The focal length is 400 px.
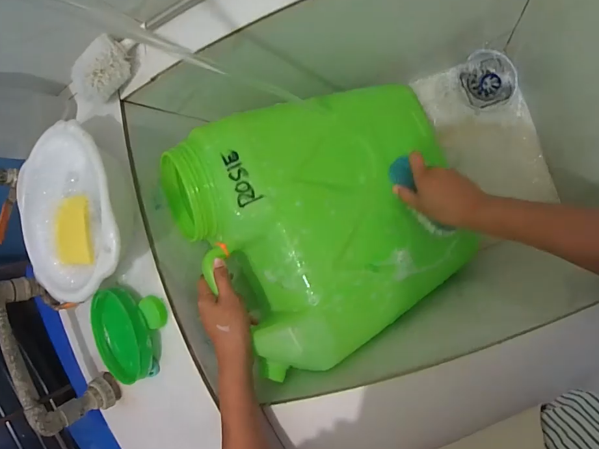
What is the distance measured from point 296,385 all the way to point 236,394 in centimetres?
8.8

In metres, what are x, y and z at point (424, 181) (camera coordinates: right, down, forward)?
(0.153, -0.053, 0.474)

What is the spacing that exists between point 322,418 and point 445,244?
29.4 cm

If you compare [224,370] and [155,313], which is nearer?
[224,370]

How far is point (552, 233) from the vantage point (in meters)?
0.32

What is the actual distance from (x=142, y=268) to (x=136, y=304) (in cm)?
4.5

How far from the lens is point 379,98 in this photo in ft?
1.79

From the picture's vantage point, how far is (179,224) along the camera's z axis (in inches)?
20.42

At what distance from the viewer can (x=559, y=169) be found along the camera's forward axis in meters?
0.62

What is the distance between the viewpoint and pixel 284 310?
0.48m

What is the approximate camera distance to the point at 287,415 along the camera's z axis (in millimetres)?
427

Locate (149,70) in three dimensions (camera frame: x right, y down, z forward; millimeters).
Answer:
(-201, -182, 456)

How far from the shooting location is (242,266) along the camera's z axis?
0.58 meters

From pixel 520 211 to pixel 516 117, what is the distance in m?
0.42

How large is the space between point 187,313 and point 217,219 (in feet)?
0.41

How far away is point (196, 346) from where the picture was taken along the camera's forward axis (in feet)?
1.56

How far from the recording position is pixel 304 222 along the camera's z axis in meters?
0.45

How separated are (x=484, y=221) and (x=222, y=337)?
316mm

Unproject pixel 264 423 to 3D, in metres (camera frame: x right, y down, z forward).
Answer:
(-0.055, 0.229, 0.429)
